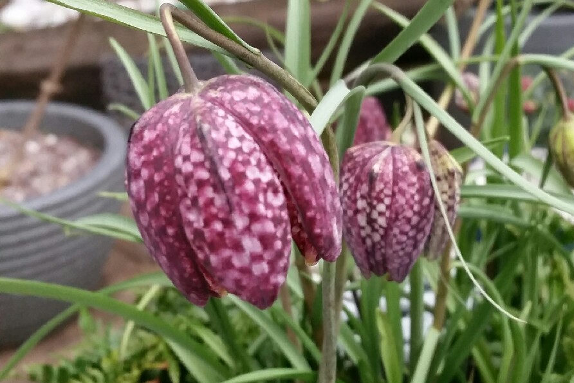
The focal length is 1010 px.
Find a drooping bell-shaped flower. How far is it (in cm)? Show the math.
Pixel: (230, 190)
Endpoints: (185, 93), (276, 297)
Apparent span = sqrt((276 - 185)^2 + (297 - 93)^2) = 223 px
Physical span ≈ 3.7 cm
Distance from the camera = focal length * physical span / apparent span = 1010 * 3.7 / 223 = 16.8 cm
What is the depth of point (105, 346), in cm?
31.5
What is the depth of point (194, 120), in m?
0.163
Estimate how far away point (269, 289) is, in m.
0.172
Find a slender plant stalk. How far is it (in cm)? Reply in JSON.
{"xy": [327, 313], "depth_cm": 19.8}
